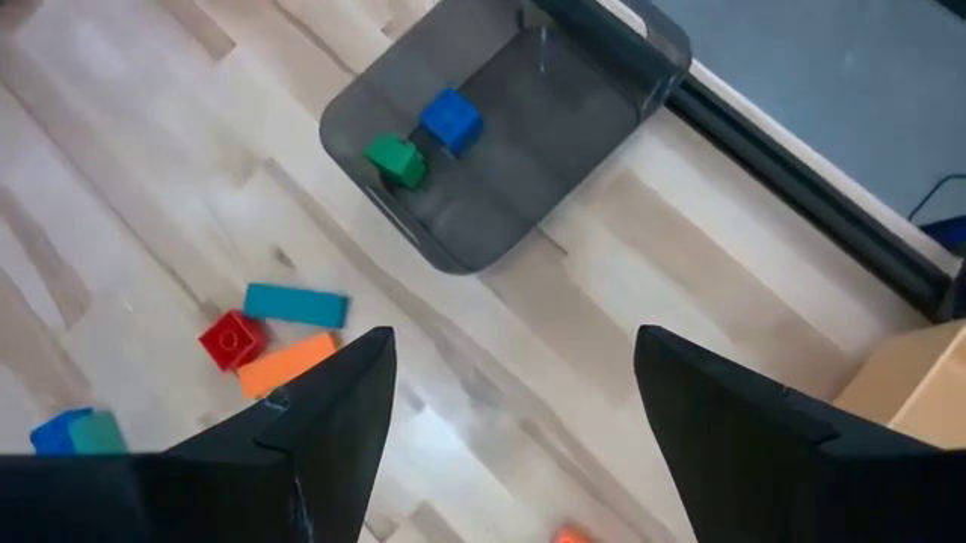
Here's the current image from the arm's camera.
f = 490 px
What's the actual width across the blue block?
4.3 centimetres

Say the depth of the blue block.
34.5 centimetres

